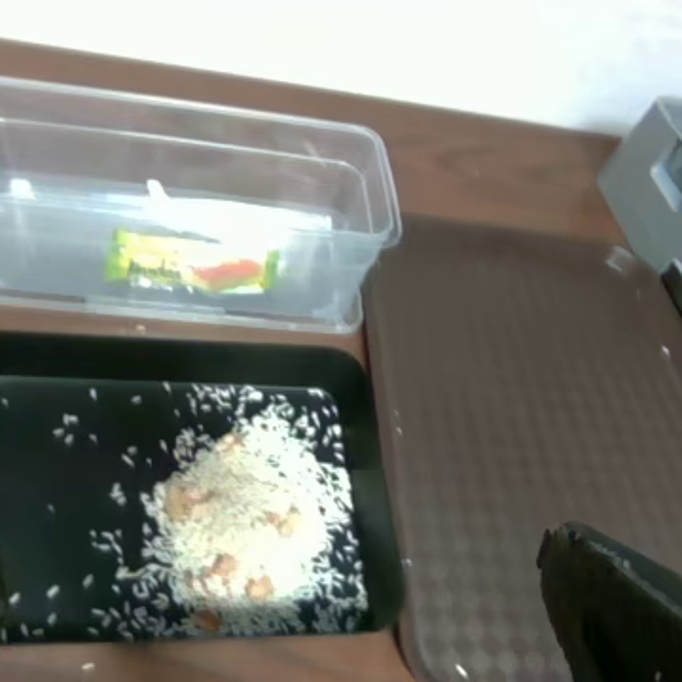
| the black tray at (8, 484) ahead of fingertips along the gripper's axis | 22.9cm. |
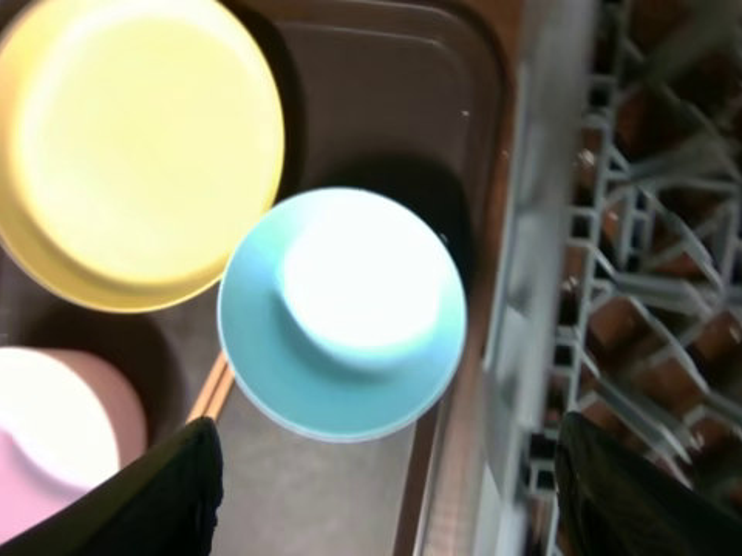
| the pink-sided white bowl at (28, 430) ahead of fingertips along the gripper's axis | 15.9cm. |
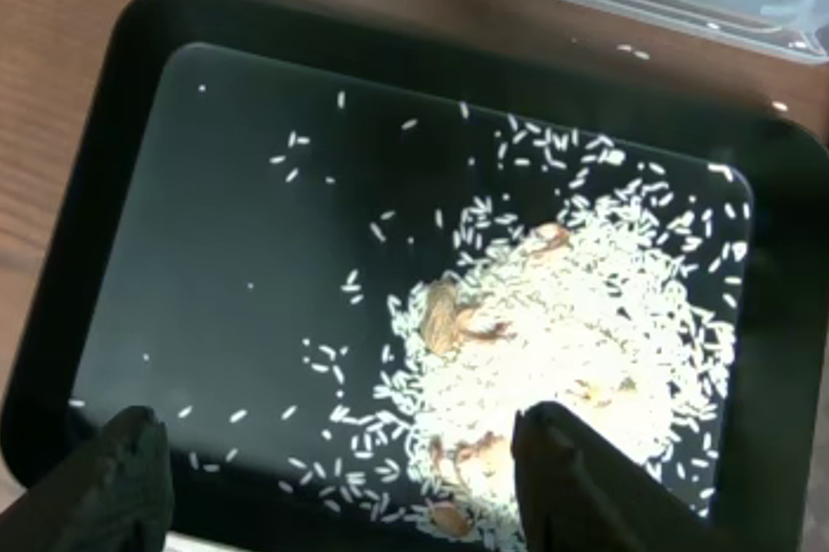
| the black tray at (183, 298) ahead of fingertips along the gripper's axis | 17.8cm. |
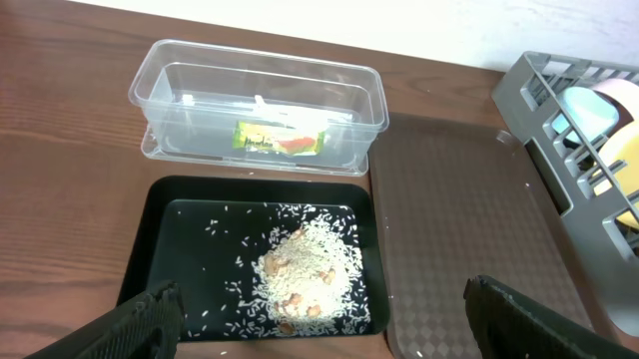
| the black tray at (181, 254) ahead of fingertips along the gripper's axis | 22.9cm. |
